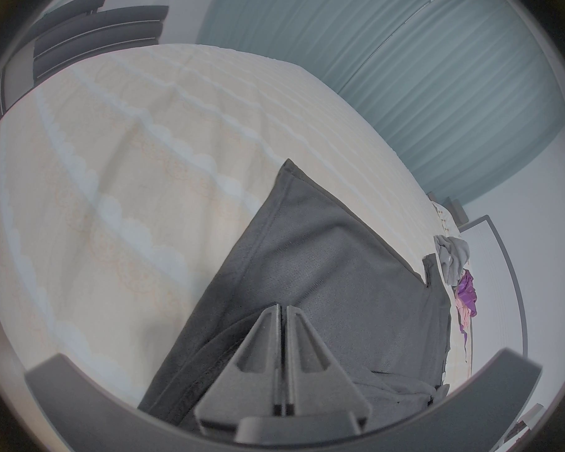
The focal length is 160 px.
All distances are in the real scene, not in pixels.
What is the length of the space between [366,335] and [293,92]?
0.503m

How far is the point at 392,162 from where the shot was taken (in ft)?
1.998

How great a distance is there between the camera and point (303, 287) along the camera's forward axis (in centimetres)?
11.9

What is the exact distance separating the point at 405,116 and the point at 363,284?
1562 millimetres

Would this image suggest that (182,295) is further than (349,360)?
No

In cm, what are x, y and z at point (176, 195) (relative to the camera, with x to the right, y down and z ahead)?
(-7.6, -2.2, 10.2)

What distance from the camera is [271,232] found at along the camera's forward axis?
0.127m

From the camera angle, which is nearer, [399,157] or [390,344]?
[390,344]

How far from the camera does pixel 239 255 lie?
0.107 metres

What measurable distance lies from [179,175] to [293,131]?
0.186 meters

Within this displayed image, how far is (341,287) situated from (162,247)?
5.74 inches

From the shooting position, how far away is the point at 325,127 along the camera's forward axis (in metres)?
0.319

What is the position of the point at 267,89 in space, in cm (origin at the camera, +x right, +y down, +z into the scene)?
(-3.2, -28.7, 27.4)

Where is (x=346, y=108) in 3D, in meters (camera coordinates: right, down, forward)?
(0.327, -0.600, 0.678)

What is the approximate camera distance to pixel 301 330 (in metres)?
0.068

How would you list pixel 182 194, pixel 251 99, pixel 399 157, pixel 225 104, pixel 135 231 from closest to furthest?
1. pixel 135 231
2. pixel 182 194
3. pixel 225 104
4. pixel 251 99
5. pixel 399 157

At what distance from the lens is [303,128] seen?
0.829ft

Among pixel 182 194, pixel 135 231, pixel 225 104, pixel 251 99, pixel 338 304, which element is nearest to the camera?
pixel 135 231

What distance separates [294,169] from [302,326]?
15.4 cm

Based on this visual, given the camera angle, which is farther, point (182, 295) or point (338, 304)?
point (338, 304)

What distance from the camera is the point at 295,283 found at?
118 millimetres

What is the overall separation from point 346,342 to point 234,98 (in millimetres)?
327

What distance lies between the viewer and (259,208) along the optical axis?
0.441 feet
